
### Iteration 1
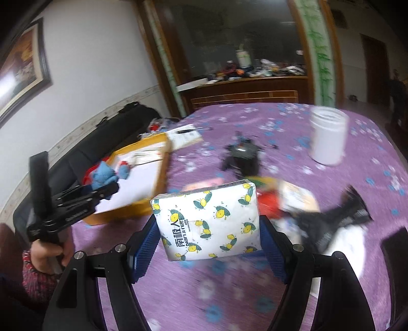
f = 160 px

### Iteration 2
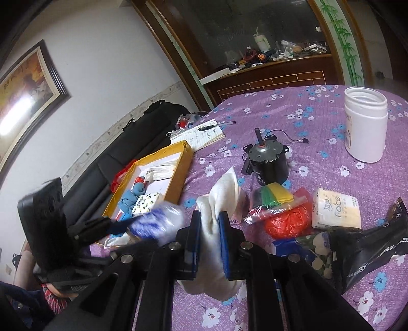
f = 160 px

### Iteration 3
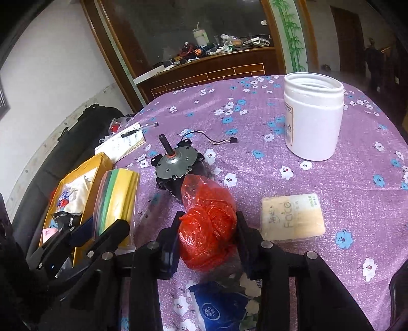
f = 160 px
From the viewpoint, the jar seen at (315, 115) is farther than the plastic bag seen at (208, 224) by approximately 40 mm.
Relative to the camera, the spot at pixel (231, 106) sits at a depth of 354 mm.
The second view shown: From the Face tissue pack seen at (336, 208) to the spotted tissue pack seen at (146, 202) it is 336 mm.
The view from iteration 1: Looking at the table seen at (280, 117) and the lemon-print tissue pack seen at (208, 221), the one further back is the table.
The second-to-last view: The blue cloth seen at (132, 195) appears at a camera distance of 356 mm.
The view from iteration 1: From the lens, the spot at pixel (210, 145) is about 450 mm away.
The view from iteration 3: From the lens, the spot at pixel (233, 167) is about 218 mm away.
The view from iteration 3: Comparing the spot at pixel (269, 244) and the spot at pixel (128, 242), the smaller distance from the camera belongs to the spot at pixel (269, 244).
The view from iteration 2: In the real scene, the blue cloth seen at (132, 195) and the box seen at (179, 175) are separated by 135 mm, point to point.
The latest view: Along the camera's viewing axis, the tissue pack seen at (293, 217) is 130 mm out.
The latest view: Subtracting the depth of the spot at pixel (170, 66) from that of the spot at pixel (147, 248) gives -1008 mm.
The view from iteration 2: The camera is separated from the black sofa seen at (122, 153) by 1192 mm.
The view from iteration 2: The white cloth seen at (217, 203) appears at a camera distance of 126 mm.
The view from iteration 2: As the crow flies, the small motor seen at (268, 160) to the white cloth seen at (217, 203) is 121 mm.
